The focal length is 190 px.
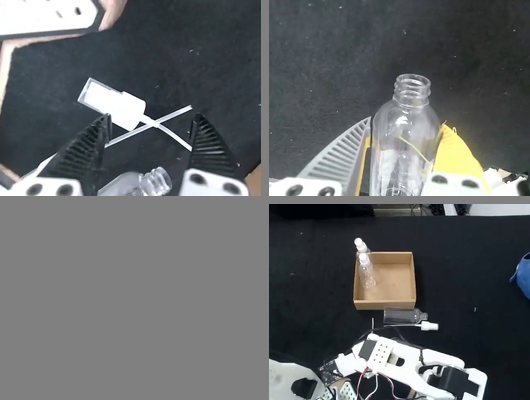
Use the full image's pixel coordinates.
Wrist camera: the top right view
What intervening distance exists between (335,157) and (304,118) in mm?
84

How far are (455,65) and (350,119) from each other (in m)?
0.100

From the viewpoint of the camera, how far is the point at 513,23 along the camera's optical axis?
13.4 cm

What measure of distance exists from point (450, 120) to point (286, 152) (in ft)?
0.520

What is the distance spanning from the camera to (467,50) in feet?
0.464

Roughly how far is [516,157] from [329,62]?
221 millimetres

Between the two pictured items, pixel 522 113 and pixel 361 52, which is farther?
pixel 522 113

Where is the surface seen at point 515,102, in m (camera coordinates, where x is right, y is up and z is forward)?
(0.111, -0.006, 0.170)

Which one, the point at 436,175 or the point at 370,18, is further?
the point at 370,18

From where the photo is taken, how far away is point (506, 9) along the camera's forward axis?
5.07 inches

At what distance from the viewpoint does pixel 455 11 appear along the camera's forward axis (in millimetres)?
127

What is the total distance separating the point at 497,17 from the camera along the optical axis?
5.15 inches

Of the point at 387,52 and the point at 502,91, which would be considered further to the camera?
the point at 502,91

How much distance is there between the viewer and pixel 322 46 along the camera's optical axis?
0.131 metres

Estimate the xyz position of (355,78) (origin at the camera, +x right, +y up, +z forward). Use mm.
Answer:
(-30, 13, 145)

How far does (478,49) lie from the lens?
142mm

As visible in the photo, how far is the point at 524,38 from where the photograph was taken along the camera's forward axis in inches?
5.52
